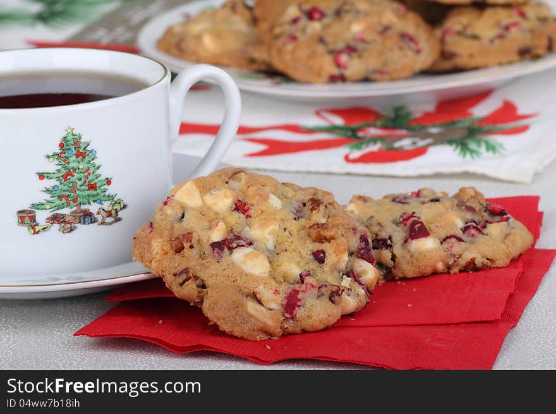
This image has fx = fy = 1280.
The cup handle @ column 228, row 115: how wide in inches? 1.0 in
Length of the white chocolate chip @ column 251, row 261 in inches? 0.5 in
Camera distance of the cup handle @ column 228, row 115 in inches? 18.6 in
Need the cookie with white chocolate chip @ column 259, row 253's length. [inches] 3.1 in
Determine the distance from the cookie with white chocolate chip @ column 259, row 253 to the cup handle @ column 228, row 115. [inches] 3.4 in
